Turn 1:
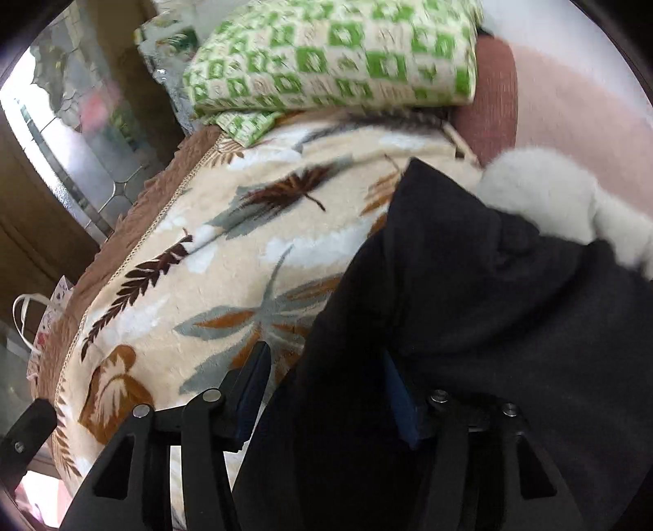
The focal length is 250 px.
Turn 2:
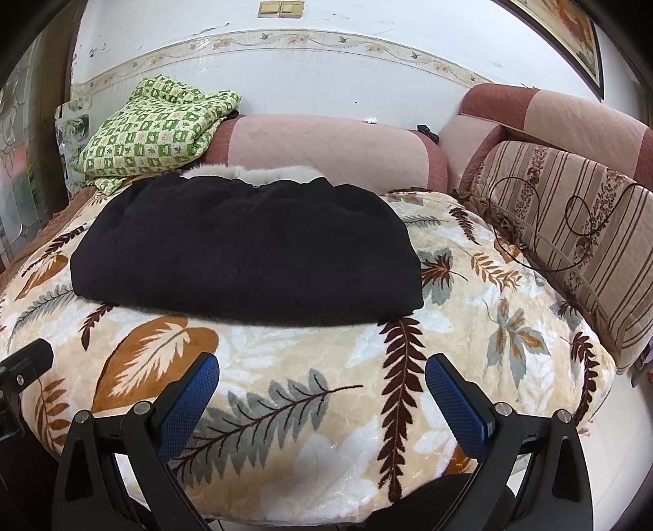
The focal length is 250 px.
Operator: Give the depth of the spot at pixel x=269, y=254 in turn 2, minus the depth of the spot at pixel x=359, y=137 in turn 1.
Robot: -0.041 m
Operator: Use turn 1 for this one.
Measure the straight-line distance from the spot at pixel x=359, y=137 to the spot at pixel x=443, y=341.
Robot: 0.287 m
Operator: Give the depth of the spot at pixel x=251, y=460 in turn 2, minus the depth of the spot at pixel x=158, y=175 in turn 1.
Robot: -0.227 m
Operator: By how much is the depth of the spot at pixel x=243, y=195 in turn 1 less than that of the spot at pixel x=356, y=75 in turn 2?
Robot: 0.428 m
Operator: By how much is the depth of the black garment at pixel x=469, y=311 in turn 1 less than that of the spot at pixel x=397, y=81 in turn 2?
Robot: 0.632 m
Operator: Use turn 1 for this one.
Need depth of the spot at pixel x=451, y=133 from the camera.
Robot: 0.284 m
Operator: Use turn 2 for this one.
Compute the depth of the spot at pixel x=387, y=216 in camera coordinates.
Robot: 0.338 m
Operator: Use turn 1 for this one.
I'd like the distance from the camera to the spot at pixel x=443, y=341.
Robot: 0.104 m
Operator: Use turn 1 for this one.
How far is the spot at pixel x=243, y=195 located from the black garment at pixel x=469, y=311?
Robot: 0.282 m
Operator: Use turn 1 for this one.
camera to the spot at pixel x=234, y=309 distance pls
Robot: 0.202 m
